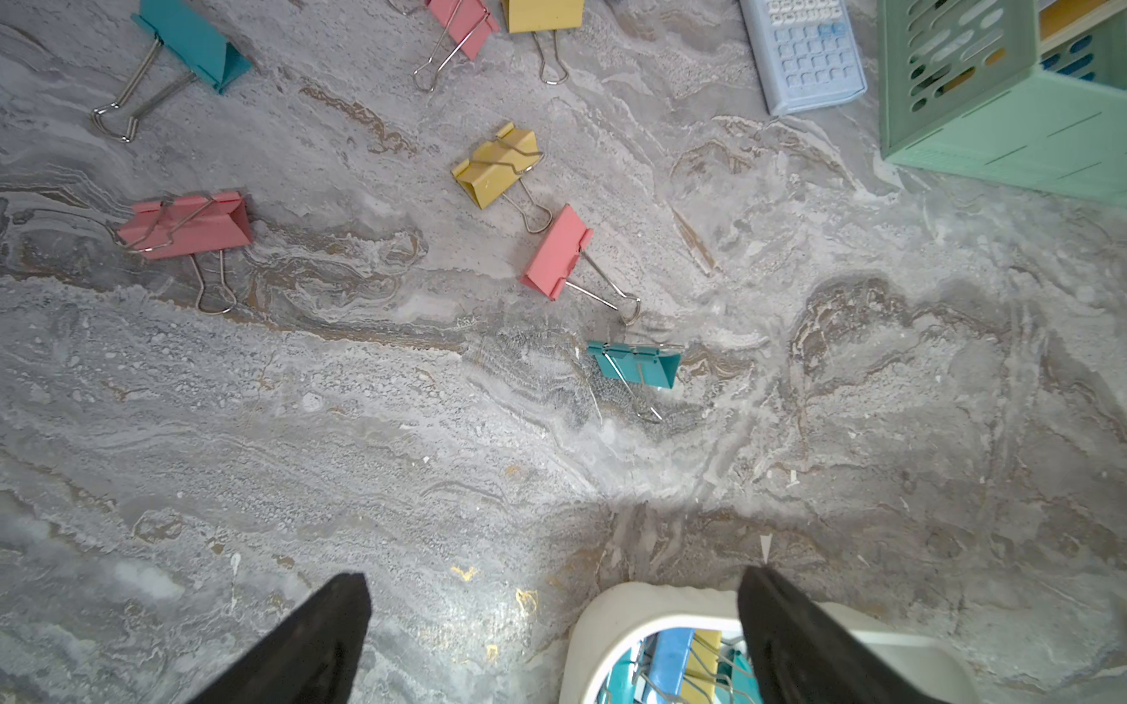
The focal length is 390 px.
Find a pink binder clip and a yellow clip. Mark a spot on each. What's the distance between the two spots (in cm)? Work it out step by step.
Pink binder clip: pixel (565, 243), depth ≈ 24.3 cm
Yellow clip: pixel (502, 159), depth ≈ 23.0 cm
Gap in the image plane ≈ 5.6 cm
Depth gap = 24.3 - 23.0 = 1.3 cm
Distance = sqrt(gap in the image plane^2 + depth gap^2) = sqrt(5.6^2 + 1.3^2) = 5.7 cm
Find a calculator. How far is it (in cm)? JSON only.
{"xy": [804, 47], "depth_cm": 28.2}
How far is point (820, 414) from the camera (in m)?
0.288
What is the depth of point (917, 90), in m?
0.289
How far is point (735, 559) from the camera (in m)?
0.268
